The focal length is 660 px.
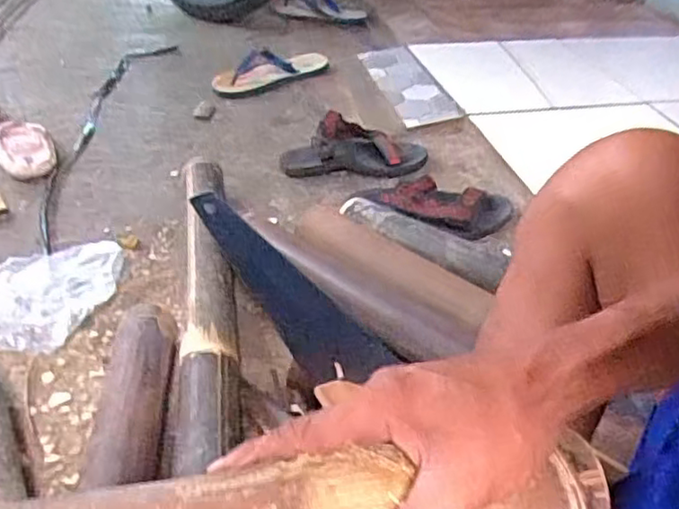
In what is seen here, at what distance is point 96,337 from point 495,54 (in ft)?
3.896

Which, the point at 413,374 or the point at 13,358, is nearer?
the point at 413,374

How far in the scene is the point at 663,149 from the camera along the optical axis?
0.447 m

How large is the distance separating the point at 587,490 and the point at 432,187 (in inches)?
30.49

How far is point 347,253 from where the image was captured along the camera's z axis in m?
0.881

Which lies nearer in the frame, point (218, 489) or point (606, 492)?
point (218, 489)

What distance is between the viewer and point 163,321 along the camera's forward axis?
2.556ft

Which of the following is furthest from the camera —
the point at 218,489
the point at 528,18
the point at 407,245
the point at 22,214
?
the point at 528,18

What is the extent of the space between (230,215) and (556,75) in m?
1.062

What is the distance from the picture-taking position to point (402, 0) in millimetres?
1886

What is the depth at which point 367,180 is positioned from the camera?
1143 millimetres

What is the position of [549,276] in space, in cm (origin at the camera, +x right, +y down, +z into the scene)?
(15.3, 1.6, 47.4)

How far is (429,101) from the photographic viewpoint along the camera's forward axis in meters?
1.328

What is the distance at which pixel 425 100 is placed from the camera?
4.382 ft

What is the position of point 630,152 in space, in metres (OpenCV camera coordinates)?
(0.202, -0.071, 0.450)

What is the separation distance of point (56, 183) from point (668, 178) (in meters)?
0.929

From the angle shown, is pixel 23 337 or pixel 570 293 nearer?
pixel 570 293

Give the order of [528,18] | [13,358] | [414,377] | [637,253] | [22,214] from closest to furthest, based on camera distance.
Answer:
1. [414,377]
2. [637,253]
3. [13,358]
4. [22,214]
5. [528,18]

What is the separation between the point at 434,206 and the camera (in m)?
1.002

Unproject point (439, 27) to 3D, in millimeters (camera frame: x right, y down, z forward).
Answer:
(264, -598, 1734)

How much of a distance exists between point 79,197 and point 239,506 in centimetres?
89.6

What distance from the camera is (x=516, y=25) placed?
1738 millimetres

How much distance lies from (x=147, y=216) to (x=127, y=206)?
0.040m
